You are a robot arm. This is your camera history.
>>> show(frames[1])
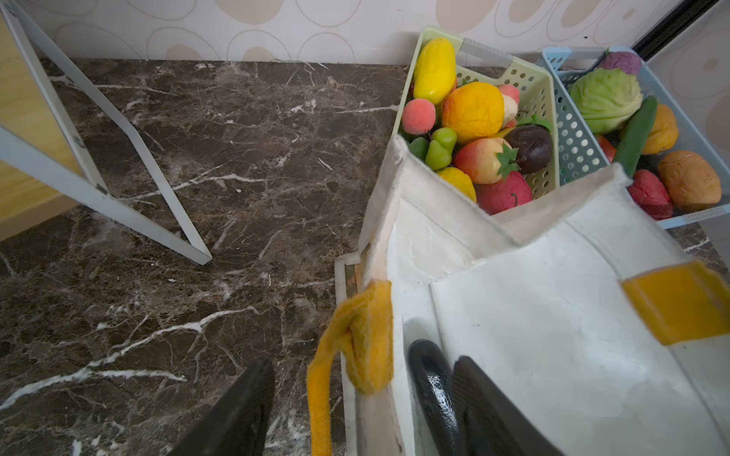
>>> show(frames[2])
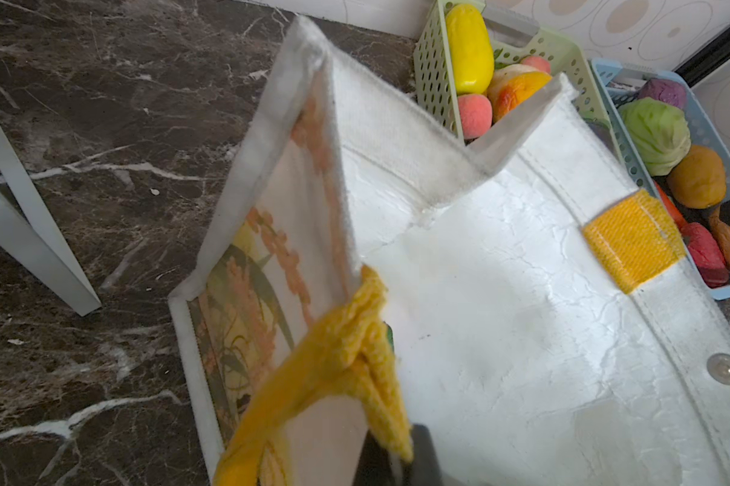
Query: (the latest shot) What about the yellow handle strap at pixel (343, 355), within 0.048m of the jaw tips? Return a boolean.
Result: True
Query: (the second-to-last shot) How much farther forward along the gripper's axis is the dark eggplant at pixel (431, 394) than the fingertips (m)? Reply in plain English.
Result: 0.094m in the pointing direction.
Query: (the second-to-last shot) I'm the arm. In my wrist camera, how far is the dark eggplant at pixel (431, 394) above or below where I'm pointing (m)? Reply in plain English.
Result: Nudge it 0.162m down.
